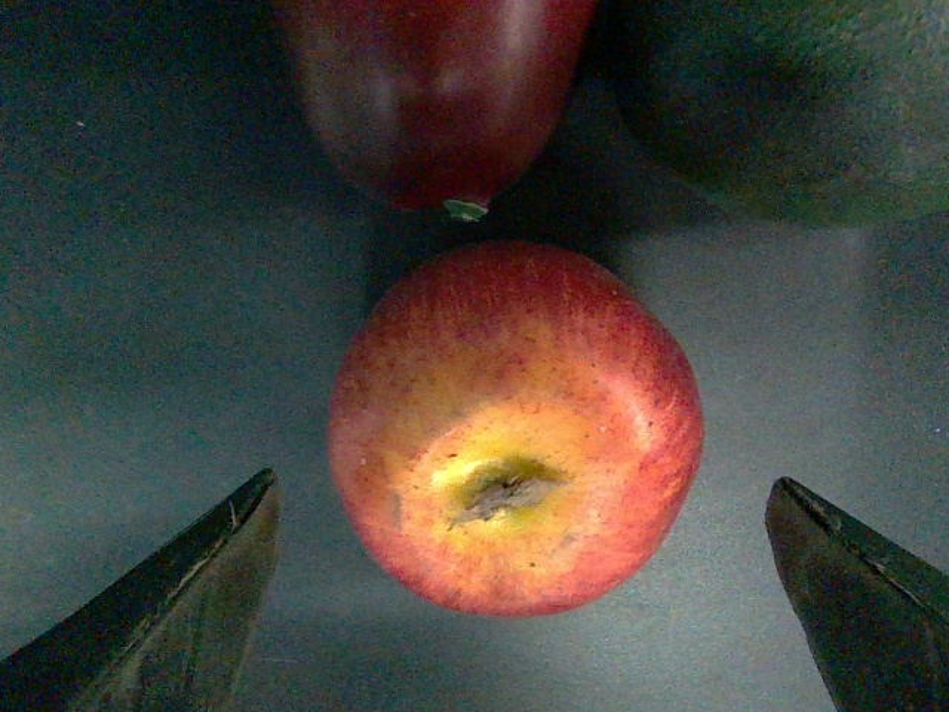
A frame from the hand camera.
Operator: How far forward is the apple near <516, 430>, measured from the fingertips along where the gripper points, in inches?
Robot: Close to 0.2 inches.
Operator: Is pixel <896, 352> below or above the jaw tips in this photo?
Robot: Pixel <896, 352> appears above the jaw tips in the photo.
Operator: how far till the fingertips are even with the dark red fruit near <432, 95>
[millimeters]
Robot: Around 33 millimeters to go.
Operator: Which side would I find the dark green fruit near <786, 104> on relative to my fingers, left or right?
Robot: right
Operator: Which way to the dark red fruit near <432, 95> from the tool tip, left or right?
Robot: Left!
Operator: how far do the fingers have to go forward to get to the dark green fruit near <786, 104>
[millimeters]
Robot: Roughly 26 millimeters ahead of the tips.
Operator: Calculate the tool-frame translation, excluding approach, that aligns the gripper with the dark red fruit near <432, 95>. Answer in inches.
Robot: The sideways and vertical offset from the gripper's axis to the dark red fruit near <432, 95> is 0.6 inches to the left and 2.3 inches up.
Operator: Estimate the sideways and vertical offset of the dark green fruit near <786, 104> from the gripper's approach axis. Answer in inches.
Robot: Move 1.7 inches to the right and 2.3 inches up.
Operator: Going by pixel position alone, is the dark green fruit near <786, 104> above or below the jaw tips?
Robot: The dark green fruit near <786, 104> appears above the jaw tips in the picture.
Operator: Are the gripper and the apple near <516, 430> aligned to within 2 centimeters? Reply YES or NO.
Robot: YES.
